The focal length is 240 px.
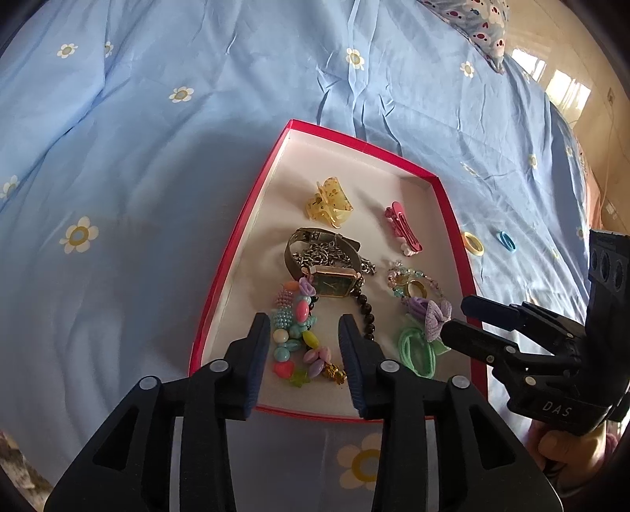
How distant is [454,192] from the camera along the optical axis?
0.327 meters

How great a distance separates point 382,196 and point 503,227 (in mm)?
259

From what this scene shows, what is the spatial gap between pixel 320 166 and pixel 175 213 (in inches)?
6.39

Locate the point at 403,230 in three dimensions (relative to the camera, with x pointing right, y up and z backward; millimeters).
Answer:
(99, 28, -225)

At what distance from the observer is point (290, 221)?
0.204 metres

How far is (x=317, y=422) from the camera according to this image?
128 mm

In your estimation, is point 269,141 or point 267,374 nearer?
point 267,374

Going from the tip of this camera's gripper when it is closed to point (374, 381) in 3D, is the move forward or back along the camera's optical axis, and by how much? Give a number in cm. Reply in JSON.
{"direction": "back", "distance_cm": 5.8}

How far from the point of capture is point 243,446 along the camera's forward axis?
0.373ft

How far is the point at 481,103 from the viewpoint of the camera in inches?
15.36

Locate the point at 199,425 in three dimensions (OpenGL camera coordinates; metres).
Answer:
(-0.028, -0.045, -0.050)

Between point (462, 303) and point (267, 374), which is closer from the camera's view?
point (267, 374)

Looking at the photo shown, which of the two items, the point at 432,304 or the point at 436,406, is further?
the point at 432,304

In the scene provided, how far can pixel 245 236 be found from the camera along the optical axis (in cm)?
17.9

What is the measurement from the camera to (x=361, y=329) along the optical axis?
0.167m

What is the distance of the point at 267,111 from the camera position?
1.145 ft

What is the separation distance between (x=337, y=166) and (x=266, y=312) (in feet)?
0.629

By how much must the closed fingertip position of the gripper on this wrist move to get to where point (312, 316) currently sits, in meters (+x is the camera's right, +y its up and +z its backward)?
(0.006, -0.002, -0.023)

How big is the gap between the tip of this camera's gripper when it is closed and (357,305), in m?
0.061

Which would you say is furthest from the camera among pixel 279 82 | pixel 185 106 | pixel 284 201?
pixel 279 82

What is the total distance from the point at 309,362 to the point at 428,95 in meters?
0.562

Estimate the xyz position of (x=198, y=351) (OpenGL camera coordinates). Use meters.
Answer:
(-0.054, -0.047, -0.110)

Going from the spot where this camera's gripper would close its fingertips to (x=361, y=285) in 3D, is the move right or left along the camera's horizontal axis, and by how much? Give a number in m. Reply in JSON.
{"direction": "right", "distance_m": 0.045}

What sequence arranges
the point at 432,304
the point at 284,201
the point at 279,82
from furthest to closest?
the point at 279,82 → the point at 284,201 → the point at 432,304

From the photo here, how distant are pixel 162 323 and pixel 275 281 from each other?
0.291ft

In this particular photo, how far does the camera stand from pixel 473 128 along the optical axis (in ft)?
1.367

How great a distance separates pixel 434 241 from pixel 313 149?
0.584ft
